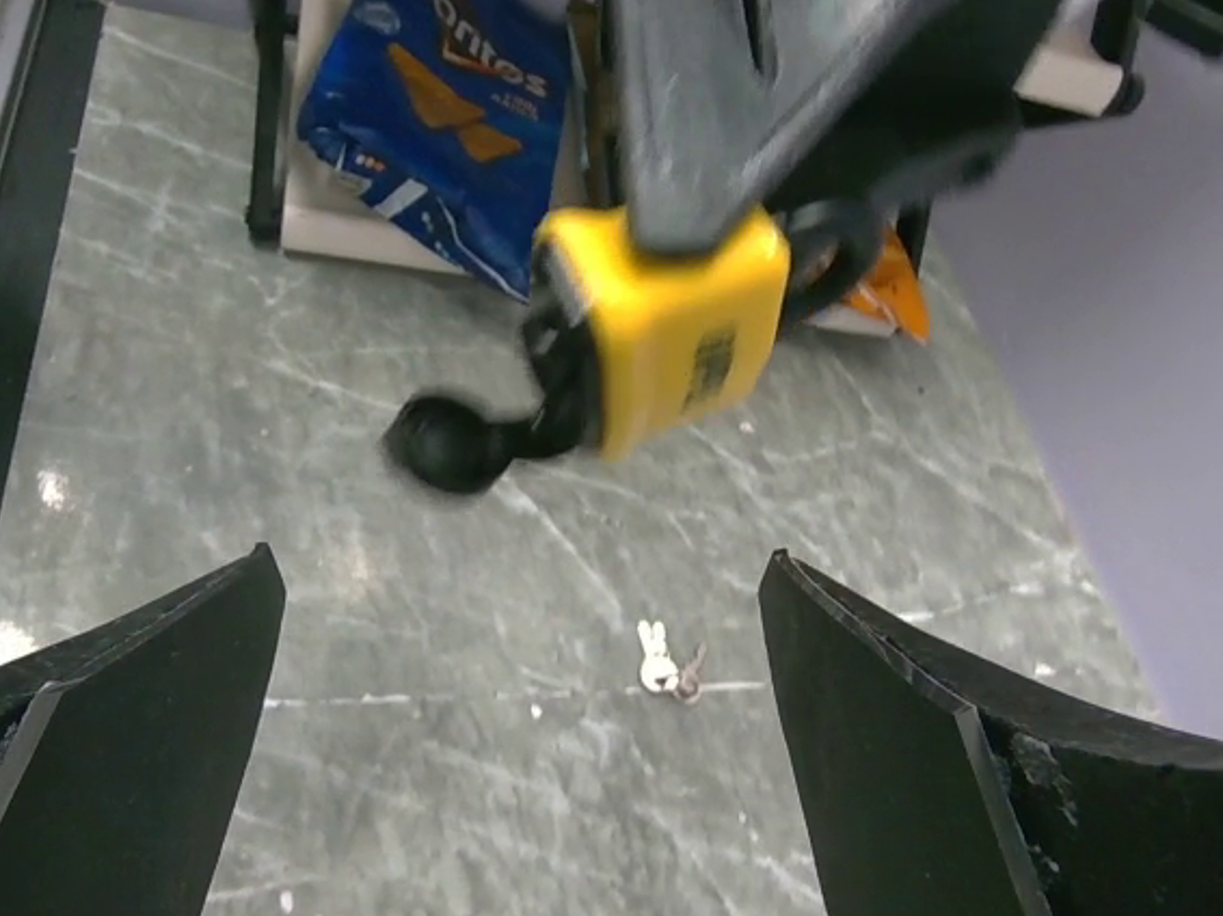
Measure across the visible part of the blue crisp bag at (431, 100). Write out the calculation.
Physical size ~ 16.1 cm
Edges: (330, 51), (553, 159)
Apparent size = sqrt((553 - 330)**2 + (159 - 51)**2) = 248 px
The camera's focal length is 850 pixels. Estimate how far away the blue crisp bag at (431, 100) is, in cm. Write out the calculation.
Distance = focal length * physical size / apparent size = 850 * 16.1 / 248 = 55.2 cm
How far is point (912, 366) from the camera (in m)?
0.68
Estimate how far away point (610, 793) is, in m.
0.42
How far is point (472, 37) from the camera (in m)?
0.60
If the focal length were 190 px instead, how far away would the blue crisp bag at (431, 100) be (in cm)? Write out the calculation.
Distance = focal length * physical size / apparent size = 190 * 16.1 / 248 = 12.3 cm
